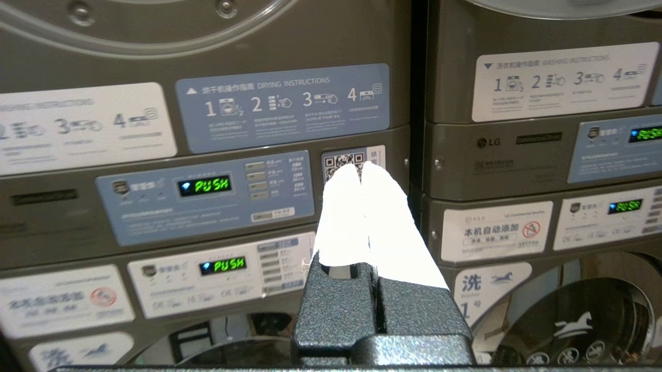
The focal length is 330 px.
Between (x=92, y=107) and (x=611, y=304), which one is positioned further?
(x=611, y=304)

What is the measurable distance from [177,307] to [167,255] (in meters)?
0.096

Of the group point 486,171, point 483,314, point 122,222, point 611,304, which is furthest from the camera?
point 611,304

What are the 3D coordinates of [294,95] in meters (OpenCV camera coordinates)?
(-0.050, -0.122, 0.449)

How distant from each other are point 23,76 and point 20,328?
0.375m

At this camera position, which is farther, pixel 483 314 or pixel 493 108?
pixel 483 314

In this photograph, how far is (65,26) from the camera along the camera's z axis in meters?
0.390

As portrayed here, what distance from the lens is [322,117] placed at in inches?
18.49

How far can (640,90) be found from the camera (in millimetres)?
517

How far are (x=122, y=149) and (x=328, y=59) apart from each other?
0.289 meters

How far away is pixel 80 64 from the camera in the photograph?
1.258 ft

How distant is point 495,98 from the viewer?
493 mm

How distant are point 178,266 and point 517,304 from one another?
630mm

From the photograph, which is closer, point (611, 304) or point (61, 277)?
point (61, 277)

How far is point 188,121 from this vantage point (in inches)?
16.87

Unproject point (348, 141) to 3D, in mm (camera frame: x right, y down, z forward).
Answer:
(25, -67, 493)

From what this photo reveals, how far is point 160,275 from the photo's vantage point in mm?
500

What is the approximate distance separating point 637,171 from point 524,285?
27.7 cm

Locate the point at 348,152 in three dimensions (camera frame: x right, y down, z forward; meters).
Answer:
(0.024, -0.052, 0.501)

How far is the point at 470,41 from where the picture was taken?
0.462 metres

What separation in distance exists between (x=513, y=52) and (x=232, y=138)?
0.409m

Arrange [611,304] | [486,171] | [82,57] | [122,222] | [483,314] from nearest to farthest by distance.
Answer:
1. [82,57]
2. [122,222]
3. [486,171]
4. [483,314]
5. [611,304]

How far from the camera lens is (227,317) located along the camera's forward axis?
22.07 inches
